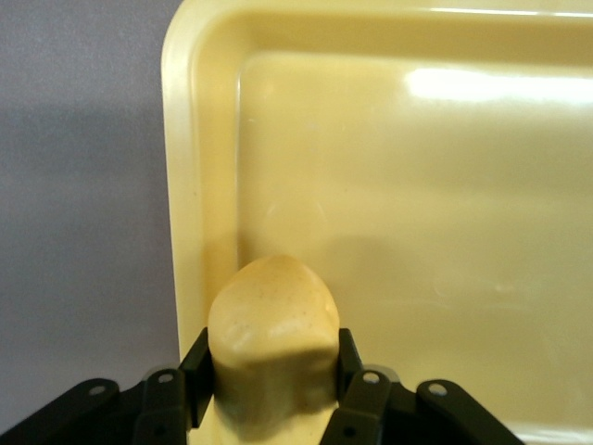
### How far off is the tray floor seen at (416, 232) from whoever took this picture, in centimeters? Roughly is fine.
19 centimeters

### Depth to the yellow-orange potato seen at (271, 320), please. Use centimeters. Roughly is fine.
13 centimeters

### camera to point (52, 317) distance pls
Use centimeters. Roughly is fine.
22 centimeters

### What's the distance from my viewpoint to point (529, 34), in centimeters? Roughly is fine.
16 centimeters

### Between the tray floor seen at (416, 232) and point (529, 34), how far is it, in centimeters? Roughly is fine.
10 centimeters

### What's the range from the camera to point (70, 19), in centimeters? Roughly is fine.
17 centimeters

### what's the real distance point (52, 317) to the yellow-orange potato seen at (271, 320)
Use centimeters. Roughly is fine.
17 centimeters

